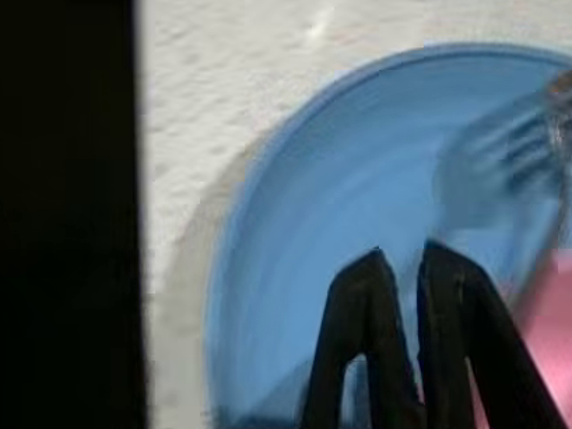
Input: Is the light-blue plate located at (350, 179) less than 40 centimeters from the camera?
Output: yes
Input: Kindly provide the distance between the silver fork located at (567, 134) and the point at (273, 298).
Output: approximately 10.0 centimeters
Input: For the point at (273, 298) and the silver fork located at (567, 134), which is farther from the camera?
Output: the silver fork located at (567, 134)
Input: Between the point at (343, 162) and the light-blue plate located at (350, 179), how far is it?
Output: approximately 0.5 centimeters
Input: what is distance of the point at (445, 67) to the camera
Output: approximately 22.7 centimeters
